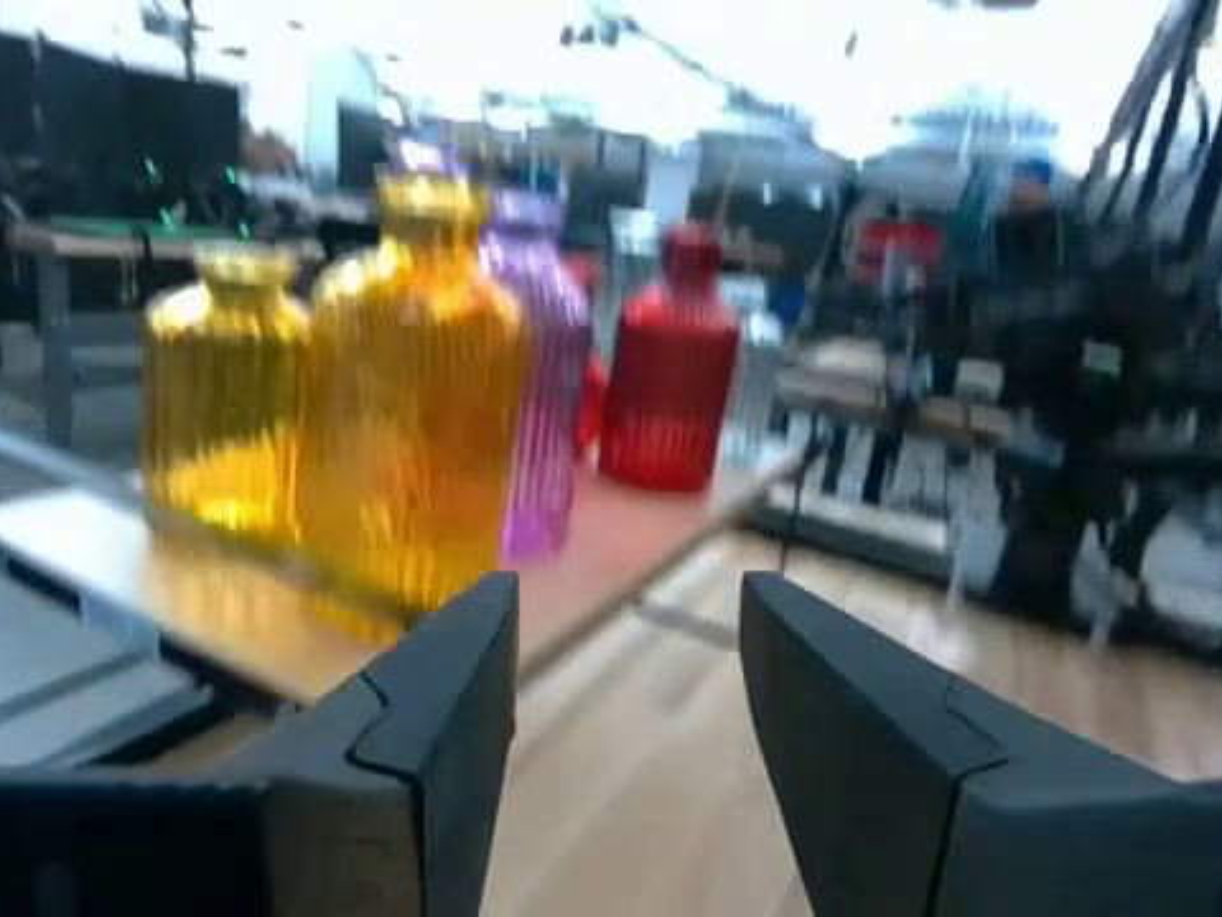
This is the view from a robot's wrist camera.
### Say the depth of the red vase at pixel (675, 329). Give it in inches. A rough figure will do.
15

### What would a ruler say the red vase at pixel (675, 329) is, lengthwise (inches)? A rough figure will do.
5

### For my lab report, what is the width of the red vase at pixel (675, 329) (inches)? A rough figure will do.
2

